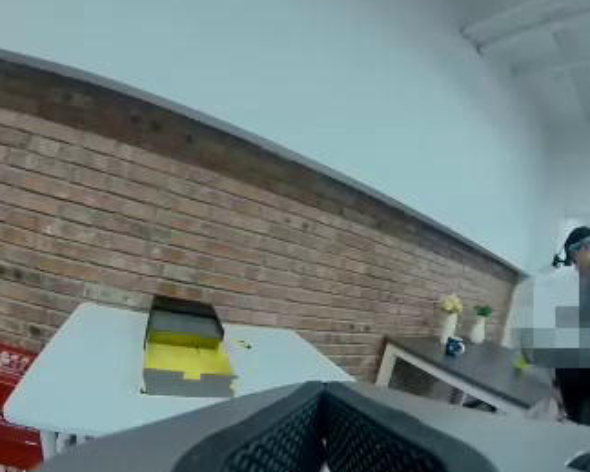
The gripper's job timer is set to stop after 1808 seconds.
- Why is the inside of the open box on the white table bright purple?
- The inside of that box is yellow, not purple.
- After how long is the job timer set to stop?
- The job timer is set to stop after 1808 seconds.
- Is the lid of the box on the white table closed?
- No, the lid is standing open.
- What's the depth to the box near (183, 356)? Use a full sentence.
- The box near (183, 356) appears at a camera distance of 64.0 centimetres.
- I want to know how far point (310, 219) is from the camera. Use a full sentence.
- As far as I can tell, point (310, 219) is 114.8 centimetres from the camera.
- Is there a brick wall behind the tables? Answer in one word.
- Yes
